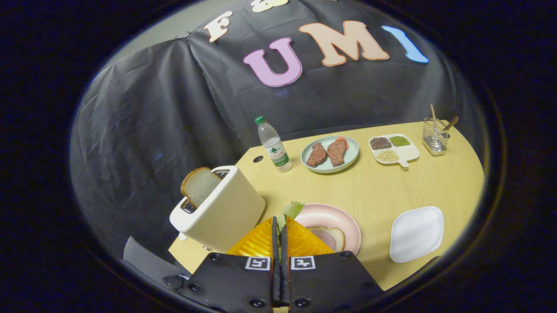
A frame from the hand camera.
(1) Does the wooden table near [383, 187] or the spot at [307, 121] sit farther from the camera?
Solution: the spot at [307, 121]
(2) Does the toaster near [221, 209] or the spot at [232, 138] sit farther from the camera?
Solution: the spot at [232, 138]
(3) Does the pink plate near [343, 219] or the spot at [346, 124] sit farther from the camera?
Solution: the spot at [346, 124]
(4) Does the spot at [212, 255] or the spot at [357, 140] sit farther from the camera?
Solution: the spot at [357, 140]
